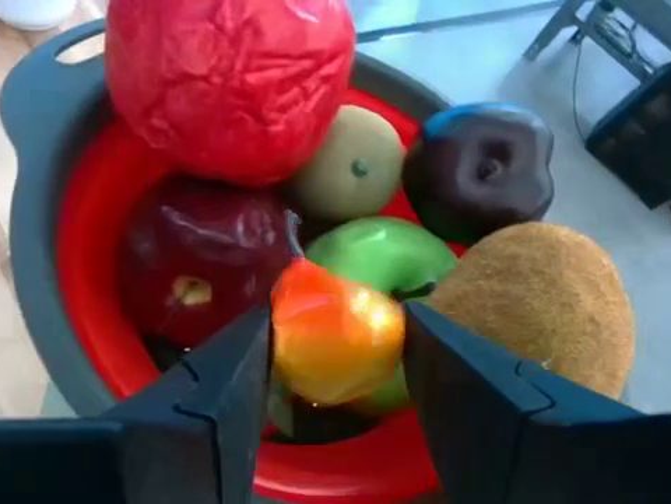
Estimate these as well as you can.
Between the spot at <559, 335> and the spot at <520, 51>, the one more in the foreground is the spot at <559, 335>.
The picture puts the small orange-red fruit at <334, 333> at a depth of 9.6 cm.
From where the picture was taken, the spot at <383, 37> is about 230.8 cm away.
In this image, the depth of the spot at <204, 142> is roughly 12.9 cm.
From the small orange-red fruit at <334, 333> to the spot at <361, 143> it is 10.0 cm.
